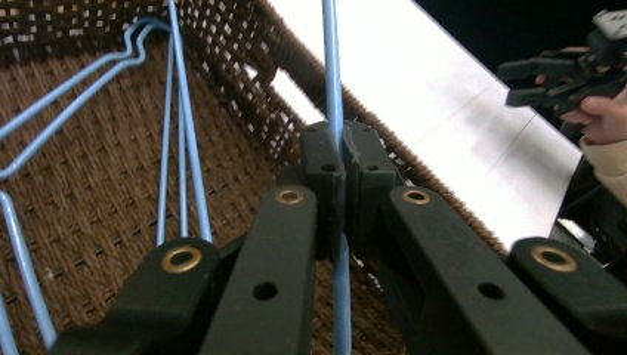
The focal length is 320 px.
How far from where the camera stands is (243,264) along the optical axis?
5.9 cm

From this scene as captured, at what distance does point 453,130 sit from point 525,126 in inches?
7.84

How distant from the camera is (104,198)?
221 millimetres

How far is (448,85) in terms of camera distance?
20.67 inches

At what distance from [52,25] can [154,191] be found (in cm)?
16.5

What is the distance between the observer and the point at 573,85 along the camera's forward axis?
40.0 centimetres

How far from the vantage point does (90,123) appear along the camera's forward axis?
245 mm

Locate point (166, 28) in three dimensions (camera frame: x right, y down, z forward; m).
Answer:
(-0.147, -0.148, 0.317)

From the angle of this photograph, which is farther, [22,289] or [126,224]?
[126,224]

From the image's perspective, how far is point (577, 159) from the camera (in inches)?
22.38

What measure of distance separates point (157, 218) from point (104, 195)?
0.038 m

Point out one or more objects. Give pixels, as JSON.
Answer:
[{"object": "blue hanger", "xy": [331, 89]}]

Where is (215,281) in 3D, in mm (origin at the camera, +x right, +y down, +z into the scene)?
(-19, 20, 62)

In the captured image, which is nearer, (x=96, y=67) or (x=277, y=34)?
(x=277, y=34)

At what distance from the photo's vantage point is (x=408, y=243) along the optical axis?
6.9 centimetres

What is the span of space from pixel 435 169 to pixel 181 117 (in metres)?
0.292

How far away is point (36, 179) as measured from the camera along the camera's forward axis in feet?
0.690

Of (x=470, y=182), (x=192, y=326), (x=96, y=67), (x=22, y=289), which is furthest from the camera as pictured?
(x=470, y=182)
